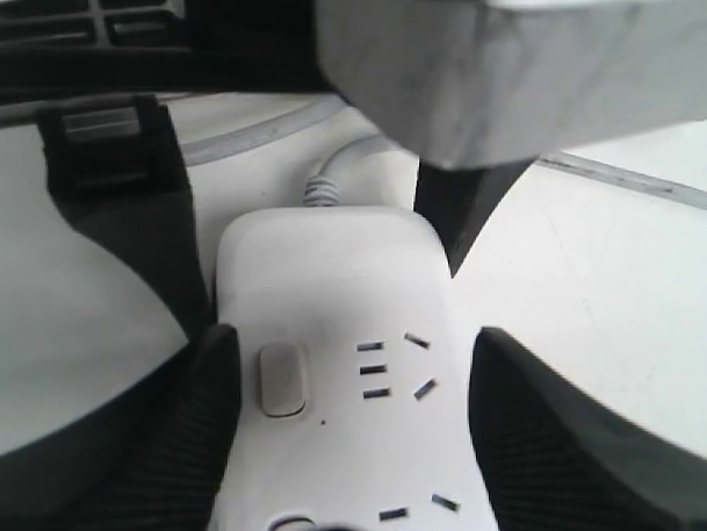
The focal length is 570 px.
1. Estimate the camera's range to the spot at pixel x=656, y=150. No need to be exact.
25 cm
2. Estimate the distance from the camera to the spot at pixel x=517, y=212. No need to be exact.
22 cm
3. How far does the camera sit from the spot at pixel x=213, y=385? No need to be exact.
10 cm
